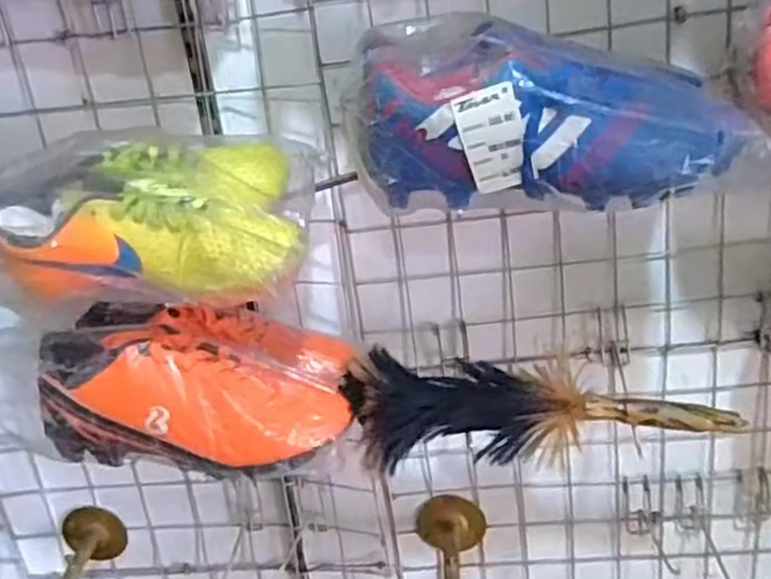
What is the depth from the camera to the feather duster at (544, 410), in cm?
59.0
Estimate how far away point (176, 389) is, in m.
0.558
